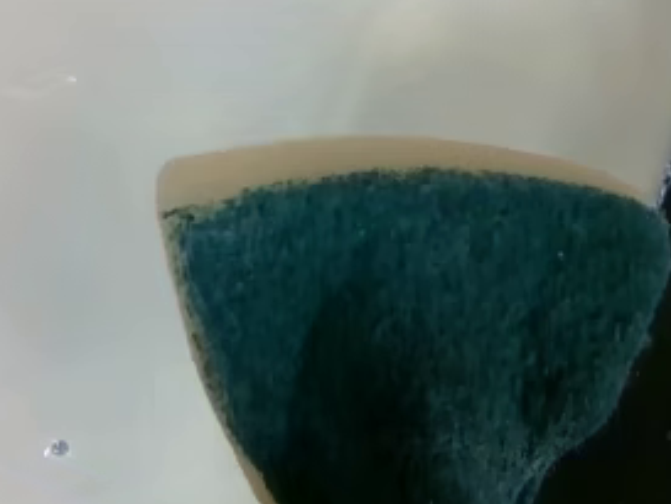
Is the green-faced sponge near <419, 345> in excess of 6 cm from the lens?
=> Yes.
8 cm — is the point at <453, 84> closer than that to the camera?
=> No.
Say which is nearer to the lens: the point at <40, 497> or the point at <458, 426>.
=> The point at <458, 426>.
